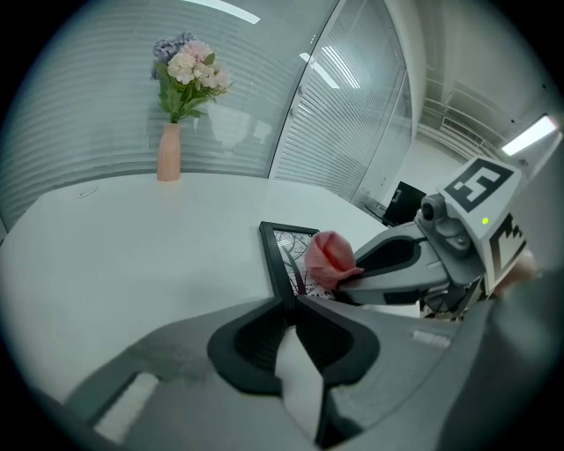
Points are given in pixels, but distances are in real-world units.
What's the distance between the spot at pixel (180, 191) and the spot at pixel (243, 292)?
23.6 cm
depth of the spot at pixel (180, 191)
21.9 cm
distance camera the spot at pixel (243, 292)
11.7 cm
Farther one, the spot at pixel (346, 210) or the spot at pixel (280, 112)?
the spot at pixel (346, 210)
What's the distance to the spot at pixel (309, 173) from the camera position?
62.4 cm
How far from the camera would you say the spot at pixel (336, 306) is?
8.4 cm
what depth is the spot at pixel (217, 273) at
12.2 cm
